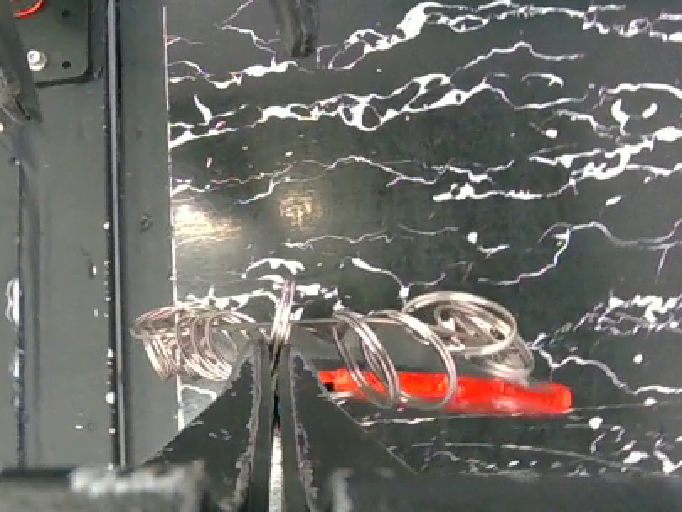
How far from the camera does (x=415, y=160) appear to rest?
0.446 meters

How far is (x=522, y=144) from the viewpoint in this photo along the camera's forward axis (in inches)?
17.76

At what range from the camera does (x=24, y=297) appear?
0.415 metres

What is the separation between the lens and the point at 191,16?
0.464 m

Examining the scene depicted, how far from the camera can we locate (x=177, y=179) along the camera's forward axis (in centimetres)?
43.8

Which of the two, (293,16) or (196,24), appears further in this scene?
(196,24)

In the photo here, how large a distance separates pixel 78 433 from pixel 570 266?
1.081 ft

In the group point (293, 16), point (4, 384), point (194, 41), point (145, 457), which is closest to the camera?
point (145, 457)

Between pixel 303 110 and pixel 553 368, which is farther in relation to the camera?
pixel 303 110

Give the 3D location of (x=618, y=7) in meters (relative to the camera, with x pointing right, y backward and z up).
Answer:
(0.191, -0.475, 0.172)

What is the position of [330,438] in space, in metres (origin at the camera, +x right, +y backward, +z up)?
(-0.001, -0.091, -0.025)

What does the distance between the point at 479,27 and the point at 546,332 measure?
21.3 centimetres

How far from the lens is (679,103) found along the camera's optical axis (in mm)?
461

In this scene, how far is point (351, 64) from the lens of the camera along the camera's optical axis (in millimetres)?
459

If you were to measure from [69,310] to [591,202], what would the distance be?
34.7cm

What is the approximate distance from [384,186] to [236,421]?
0.354 m

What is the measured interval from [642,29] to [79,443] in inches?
18.31

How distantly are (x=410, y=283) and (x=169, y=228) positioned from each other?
0.163 metres

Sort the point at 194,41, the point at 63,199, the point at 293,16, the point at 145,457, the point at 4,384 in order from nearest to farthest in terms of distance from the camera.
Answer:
the point at 145,457 < the point at 293,16 < the point at 4,384 < the point at 63,199 < the point at 194,41

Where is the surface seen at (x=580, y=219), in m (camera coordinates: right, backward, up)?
(0.154, -0.442, 0.023)

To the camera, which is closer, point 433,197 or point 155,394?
point 155,394

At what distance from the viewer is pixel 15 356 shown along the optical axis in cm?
40.5

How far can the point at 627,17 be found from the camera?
1.553ft
